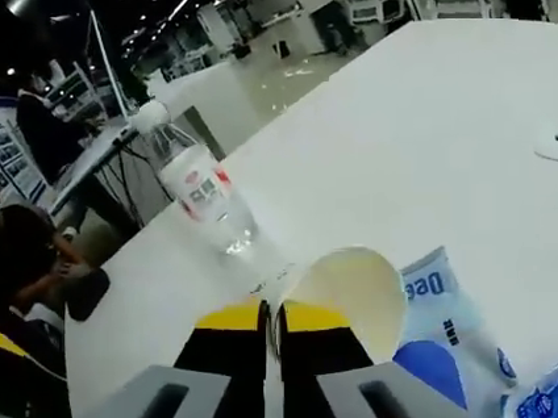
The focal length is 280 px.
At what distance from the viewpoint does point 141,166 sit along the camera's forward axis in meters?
1.592

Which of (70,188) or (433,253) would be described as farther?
(70,188)

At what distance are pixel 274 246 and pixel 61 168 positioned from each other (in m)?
2.032

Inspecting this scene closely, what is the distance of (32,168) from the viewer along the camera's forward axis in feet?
9.640

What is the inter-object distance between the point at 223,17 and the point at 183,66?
1322mm

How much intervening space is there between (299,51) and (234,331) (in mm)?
5042

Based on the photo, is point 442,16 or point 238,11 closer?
point 442,16

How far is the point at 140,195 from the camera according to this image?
1669 millimetres

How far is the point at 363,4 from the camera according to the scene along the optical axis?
2.073 m

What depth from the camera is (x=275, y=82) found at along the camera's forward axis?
11.695 ft

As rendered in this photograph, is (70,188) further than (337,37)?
No

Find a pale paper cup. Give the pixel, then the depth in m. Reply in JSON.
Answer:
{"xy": [349, 292], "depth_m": 0.115}

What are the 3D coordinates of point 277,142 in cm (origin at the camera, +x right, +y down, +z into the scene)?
(-0.3, -11.0, 45.2)

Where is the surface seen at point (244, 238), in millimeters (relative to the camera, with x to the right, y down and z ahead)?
(-37, 32, 300)

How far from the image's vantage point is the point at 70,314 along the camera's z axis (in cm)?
32.7

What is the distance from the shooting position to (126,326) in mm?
284

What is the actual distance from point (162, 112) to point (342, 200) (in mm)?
198

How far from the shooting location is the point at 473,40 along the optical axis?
42.4cm
